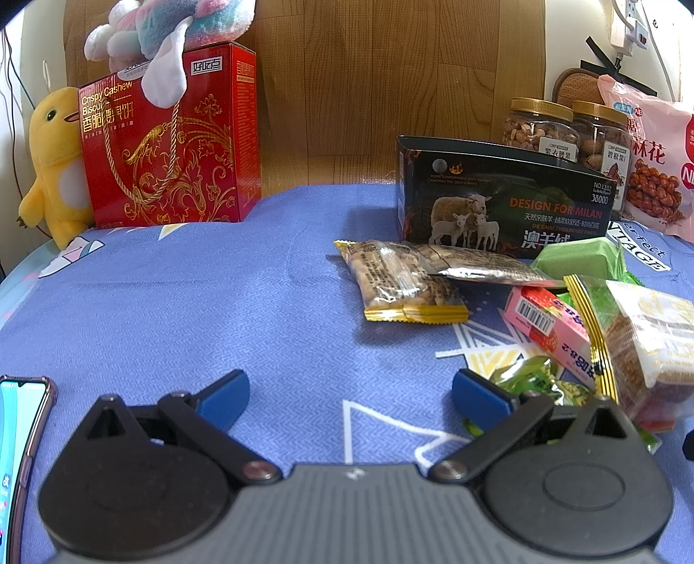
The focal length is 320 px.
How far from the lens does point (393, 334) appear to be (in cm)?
18.0

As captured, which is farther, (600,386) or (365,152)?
(365,152)

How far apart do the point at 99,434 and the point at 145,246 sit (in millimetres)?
266

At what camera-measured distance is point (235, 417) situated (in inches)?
4.93

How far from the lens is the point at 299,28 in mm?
312

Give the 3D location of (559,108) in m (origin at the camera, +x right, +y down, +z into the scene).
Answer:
(0.266, -0.246, 0.302)

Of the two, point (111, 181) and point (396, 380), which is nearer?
point (396, 380)

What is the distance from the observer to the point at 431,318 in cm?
18.3

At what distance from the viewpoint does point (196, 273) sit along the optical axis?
23.3 cm

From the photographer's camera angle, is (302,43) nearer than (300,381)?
No

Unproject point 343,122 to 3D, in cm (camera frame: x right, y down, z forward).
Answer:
(-1.5, -24.2, 40.2)

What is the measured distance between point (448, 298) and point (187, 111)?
304 mm

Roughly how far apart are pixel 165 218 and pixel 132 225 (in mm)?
52

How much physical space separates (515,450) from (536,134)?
40.0 centimetres

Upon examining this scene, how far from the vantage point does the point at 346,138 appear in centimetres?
41.5

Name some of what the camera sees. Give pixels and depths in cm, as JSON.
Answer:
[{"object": "blue cloth", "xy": [195, 303], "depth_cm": 20.2}]

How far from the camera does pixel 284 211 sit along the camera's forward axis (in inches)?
13.65

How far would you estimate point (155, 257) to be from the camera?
0.255m
